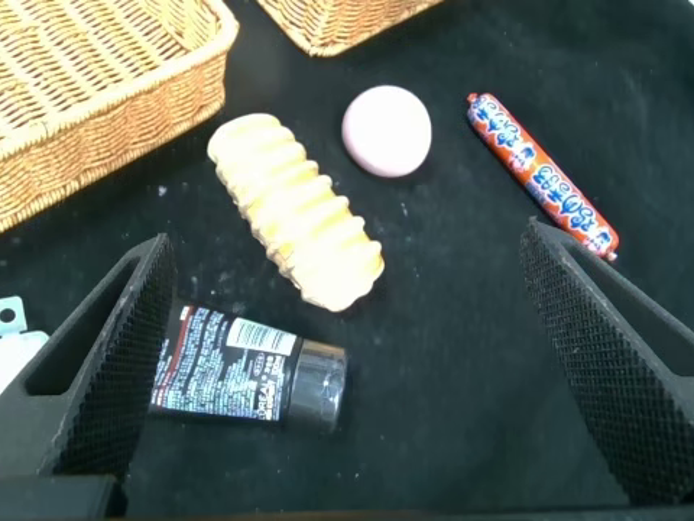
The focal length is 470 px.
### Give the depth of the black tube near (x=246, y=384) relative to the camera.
240 millimetres

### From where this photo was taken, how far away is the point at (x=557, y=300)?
113 millimetres

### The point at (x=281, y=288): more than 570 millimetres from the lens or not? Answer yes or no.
No

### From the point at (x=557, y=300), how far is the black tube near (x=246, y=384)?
171 millimetres

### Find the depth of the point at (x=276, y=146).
302 millimetres

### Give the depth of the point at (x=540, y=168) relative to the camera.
396 millimetres

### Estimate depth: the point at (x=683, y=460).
77 millimetres

